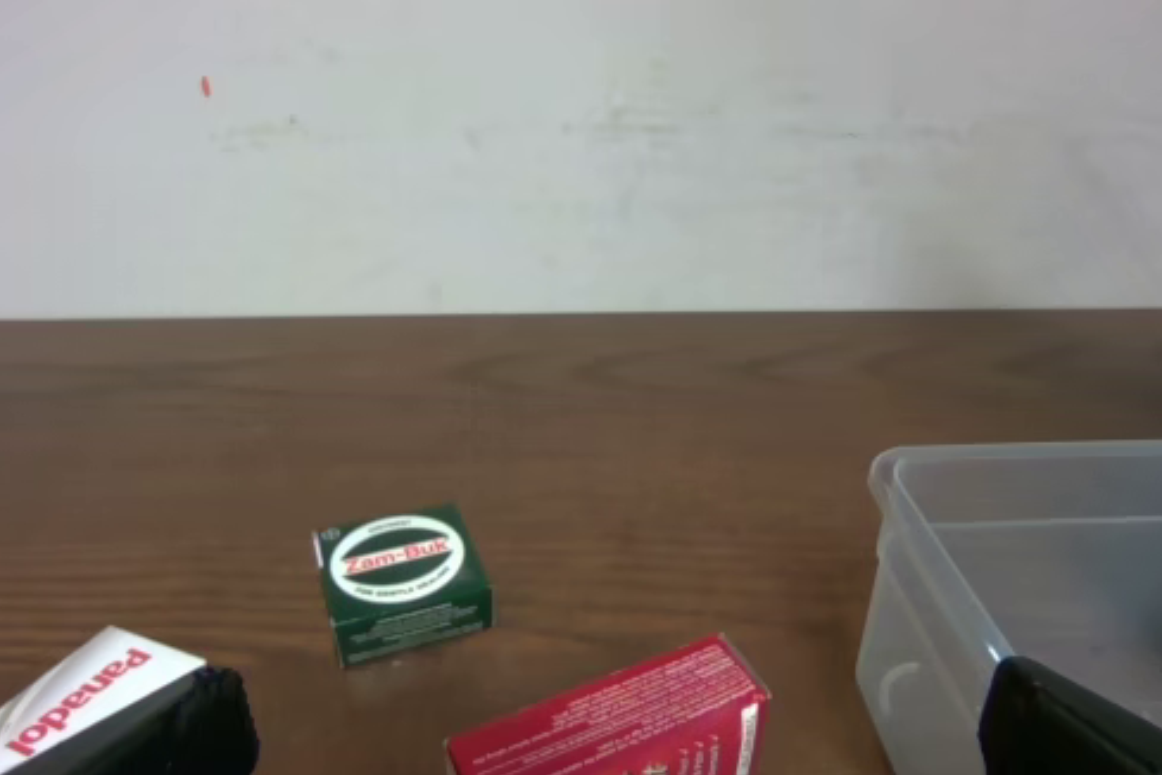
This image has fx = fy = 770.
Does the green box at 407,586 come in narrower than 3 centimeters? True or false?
false
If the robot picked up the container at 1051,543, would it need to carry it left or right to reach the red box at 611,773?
left
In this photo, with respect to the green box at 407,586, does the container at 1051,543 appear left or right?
right
